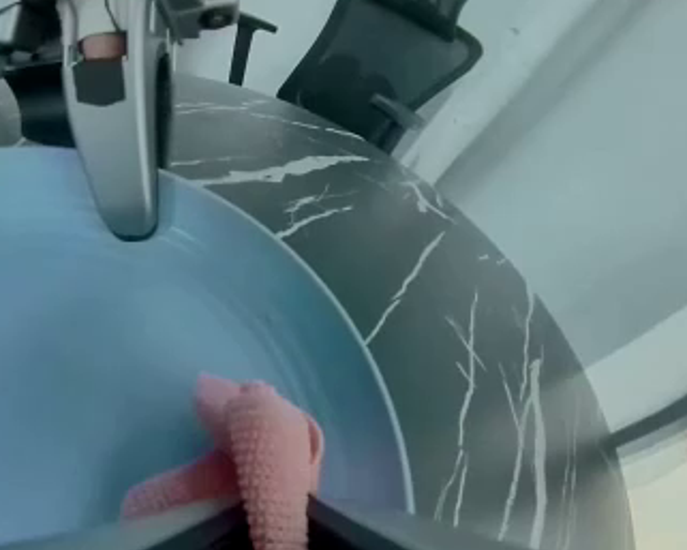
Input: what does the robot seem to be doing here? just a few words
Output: handling a pink cloth
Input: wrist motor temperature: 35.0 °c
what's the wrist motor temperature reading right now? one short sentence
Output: the wrist motor is reading 35.0 °c.
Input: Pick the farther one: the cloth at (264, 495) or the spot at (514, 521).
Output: The spot at (514, 521).
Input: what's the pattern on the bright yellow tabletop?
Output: it's dark with white veins, not yellow
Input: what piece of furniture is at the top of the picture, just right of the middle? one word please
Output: chair
